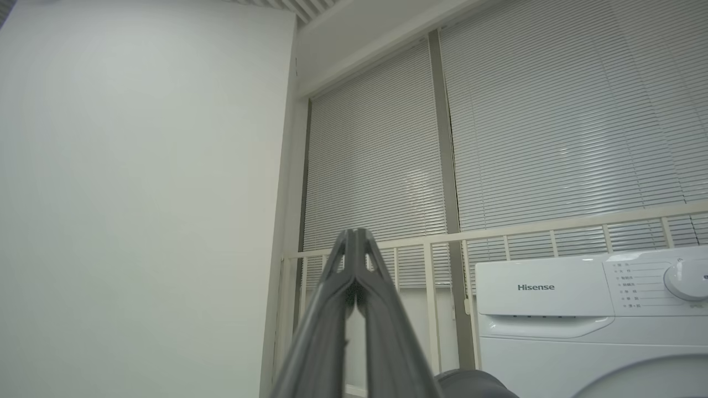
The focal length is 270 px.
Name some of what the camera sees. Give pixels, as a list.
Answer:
- plain wall (139,194)
- pale railing (498,235)

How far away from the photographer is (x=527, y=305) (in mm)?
445

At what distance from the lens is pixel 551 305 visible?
1.404ft

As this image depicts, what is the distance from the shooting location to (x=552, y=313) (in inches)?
16.83
